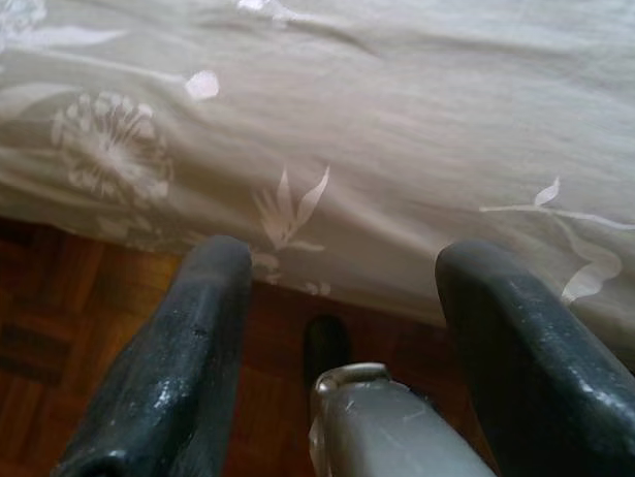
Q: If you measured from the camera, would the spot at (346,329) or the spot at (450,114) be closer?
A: the spot at (450,114)
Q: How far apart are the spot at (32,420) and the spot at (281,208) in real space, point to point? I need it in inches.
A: roughly 28.0 inches
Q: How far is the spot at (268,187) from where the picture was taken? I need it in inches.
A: roughly 10.4 inches
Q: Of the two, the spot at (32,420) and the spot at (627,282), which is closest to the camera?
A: the spot at (627,282)
